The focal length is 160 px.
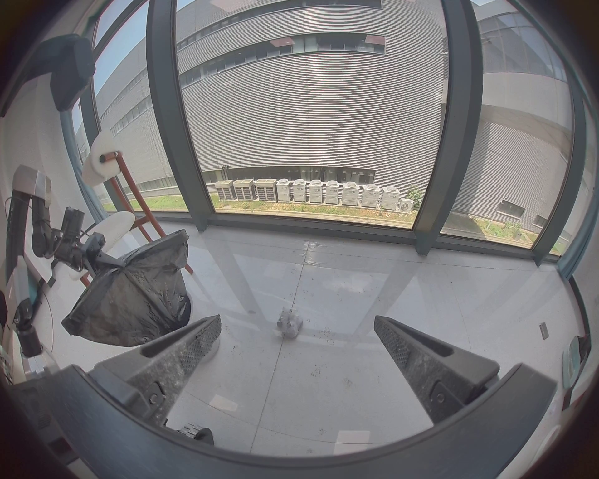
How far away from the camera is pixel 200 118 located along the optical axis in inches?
28.60

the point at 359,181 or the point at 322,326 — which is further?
the point at 359,181

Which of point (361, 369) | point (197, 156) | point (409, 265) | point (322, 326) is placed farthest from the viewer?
point (197, 156)

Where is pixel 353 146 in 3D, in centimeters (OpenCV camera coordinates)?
(27.2, -45.2, 69.1)

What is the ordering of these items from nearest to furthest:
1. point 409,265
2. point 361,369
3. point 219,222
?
point 361,369 < point 409,265 < point 219,222

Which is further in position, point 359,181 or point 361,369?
point 359,181

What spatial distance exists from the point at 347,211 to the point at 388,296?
518 mm

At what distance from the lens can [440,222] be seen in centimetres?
64.0

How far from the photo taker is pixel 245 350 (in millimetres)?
511

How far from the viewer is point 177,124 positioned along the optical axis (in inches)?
27.00

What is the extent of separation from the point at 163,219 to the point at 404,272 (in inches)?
74.76

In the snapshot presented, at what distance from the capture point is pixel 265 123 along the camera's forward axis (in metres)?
0.707

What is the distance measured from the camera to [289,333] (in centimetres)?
53.9

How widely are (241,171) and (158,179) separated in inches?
35.65

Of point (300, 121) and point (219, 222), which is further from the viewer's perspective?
point (219, 222)

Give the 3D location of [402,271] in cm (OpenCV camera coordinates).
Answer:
(52.8, 15.7, 72.3)

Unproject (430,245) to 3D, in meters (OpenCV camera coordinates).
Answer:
(0.724, 0.029, 0.732)

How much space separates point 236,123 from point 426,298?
1.287 metres

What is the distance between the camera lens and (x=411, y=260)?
0.771 m

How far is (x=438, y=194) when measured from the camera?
61.5 centimetres

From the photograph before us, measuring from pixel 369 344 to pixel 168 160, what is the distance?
1.357m

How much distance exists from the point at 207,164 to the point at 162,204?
0.825 meters

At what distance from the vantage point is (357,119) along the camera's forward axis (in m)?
0.607
